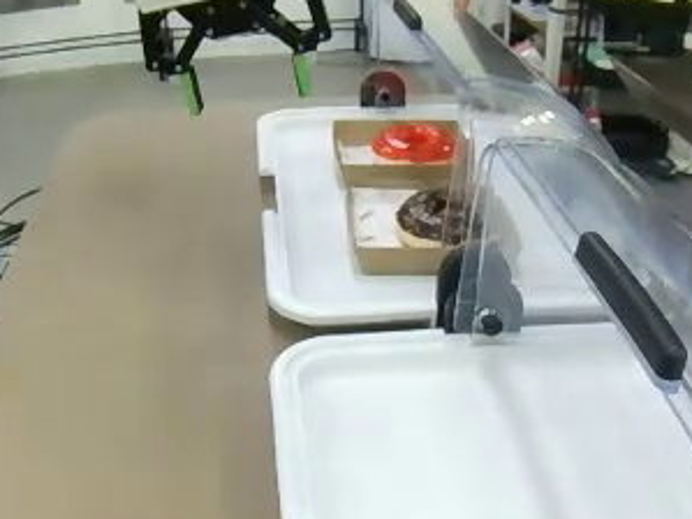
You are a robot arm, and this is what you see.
[request] Along the optical axis, what's the offset from the spot at pixel 619,450 to the spot at pixel 234,346?
[reply] 10.8 cm
[request] Check if the spot at pixel 598,262 is closer to camera than the spot at pixel 556,144. Return a boolean.
[reply] True
[request] So how far is the spot at pixel 258,117 from the spot at pixel 619,450?
[reply] 68.6 cm
[request] For this image, is the spot at pixel 255,300 less than 30 cm away from the camera? Return a boolean.
[reply] False
[request] the depth at the spot at pixel 258,117?
[reply] 106.5 cm
